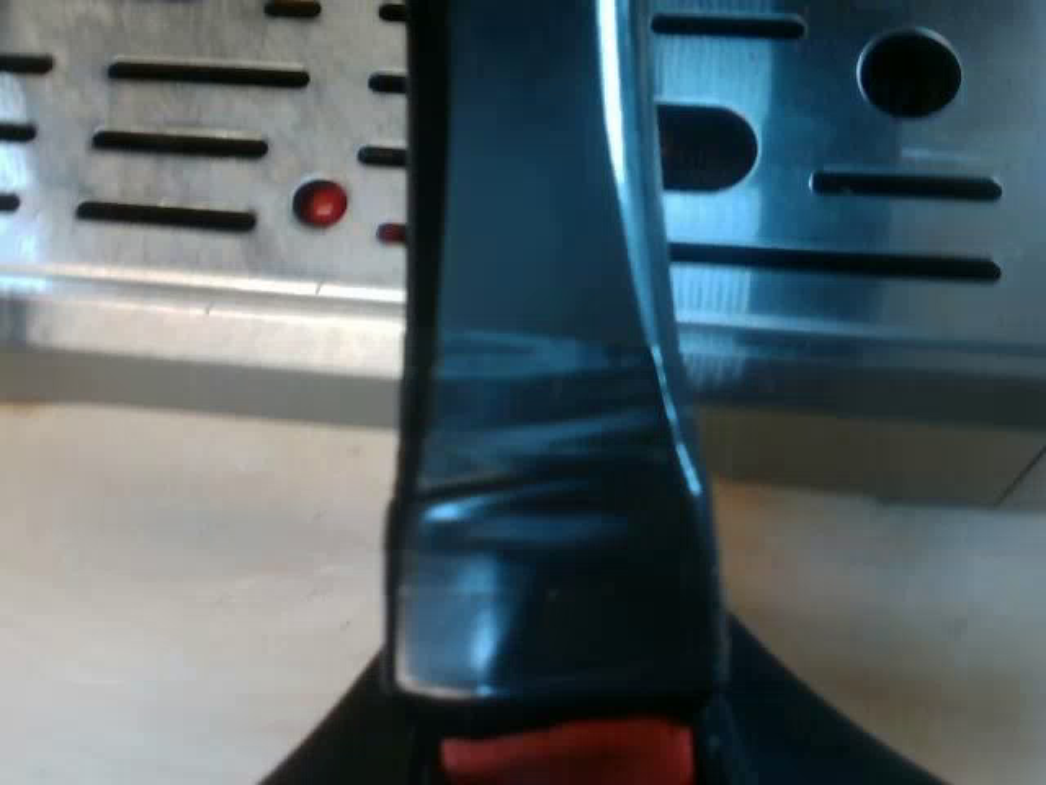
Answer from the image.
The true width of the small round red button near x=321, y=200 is 0.010 m.
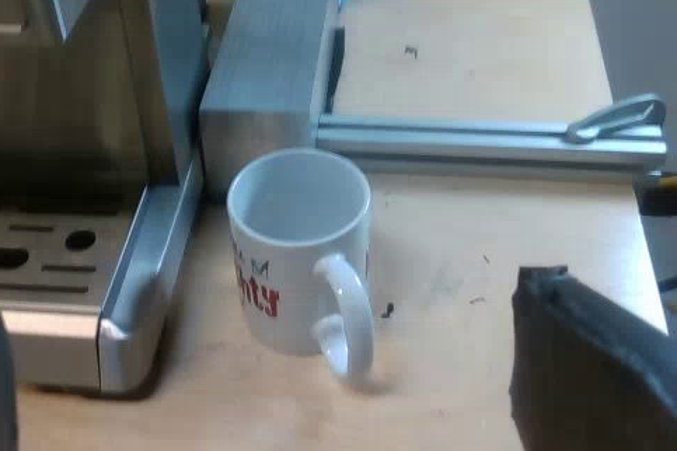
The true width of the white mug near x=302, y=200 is 0.075 m.
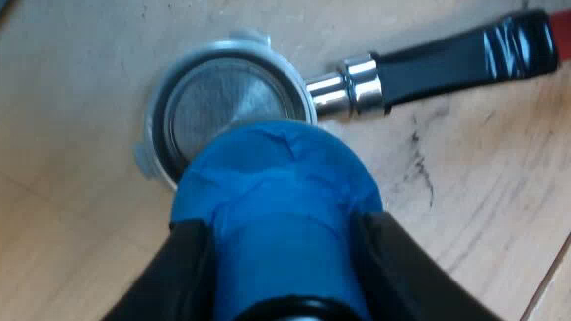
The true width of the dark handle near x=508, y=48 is 0.021 m.
